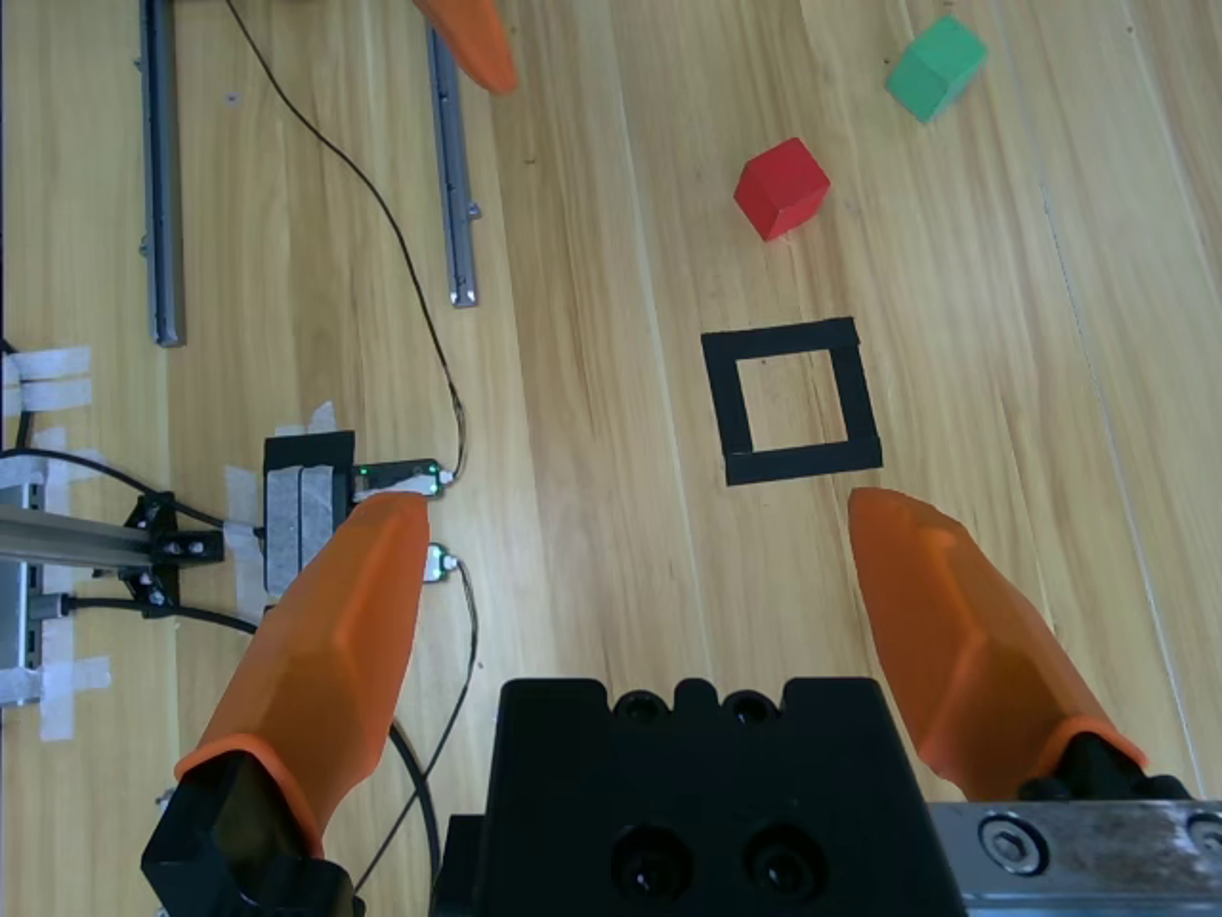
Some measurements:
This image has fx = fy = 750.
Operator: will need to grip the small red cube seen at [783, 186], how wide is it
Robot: about 52 millimetres
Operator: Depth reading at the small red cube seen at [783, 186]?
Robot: about 467 millimetres
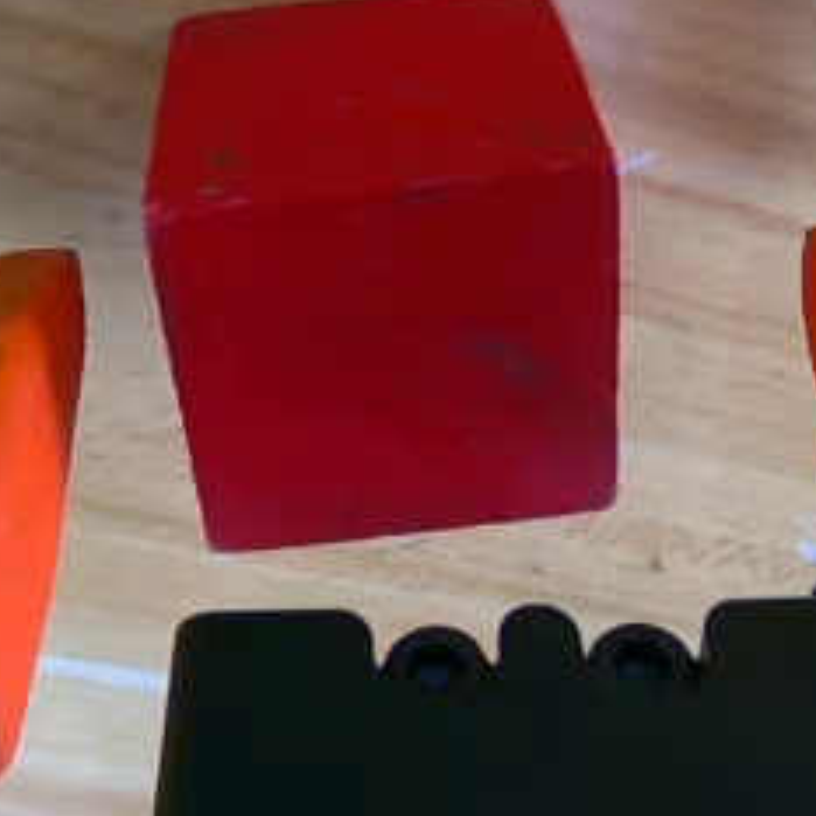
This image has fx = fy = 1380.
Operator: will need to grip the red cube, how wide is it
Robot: about 38 millimetres
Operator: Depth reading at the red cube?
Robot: about 111 millimetres
